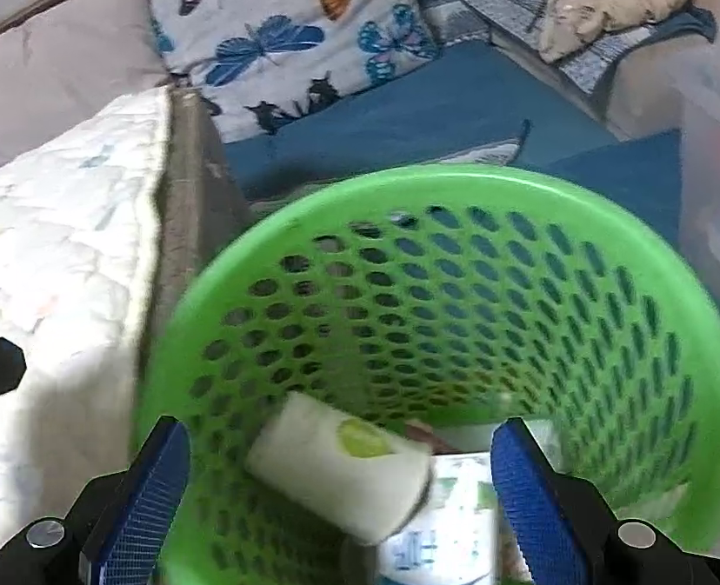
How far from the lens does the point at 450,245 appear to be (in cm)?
32.3

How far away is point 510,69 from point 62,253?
37.97 inches

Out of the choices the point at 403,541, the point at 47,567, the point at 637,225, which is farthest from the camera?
the point at 403,541

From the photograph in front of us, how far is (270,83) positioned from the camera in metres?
1.069

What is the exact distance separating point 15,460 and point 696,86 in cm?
60.5

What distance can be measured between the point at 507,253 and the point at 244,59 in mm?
932

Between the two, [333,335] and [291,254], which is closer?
[291,254]

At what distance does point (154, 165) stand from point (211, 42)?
0.753 metres

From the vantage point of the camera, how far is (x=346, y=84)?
1.098m

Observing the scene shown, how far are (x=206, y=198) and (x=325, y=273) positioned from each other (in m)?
0.151

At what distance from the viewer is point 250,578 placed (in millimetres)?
207

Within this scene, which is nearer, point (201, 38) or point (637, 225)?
point (637, 225)

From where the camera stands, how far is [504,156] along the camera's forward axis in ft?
2.634

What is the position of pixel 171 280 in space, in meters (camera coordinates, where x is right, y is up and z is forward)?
(-0.118, 0.008, 0.322)

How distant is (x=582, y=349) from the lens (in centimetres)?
31.0

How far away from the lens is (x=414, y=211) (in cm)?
30.9

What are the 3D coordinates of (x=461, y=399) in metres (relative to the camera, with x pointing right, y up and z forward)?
(0.084, -0.088, 0.433)

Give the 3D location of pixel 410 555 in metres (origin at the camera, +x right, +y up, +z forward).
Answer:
(0.028, -0.142, 0.265)

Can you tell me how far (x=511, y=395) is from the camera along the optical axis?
0.404m

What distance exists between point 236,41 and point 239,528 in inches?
40.90

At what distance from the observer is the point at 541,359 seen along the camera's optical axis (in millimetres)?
354

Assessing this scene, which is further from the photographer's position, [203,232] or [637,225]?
[203,232]

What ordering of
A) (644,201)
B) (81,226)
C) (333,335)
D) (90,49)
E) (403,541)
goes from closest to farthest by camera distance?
(403,541), (333,335), (81,226), (644,201), (90,49)
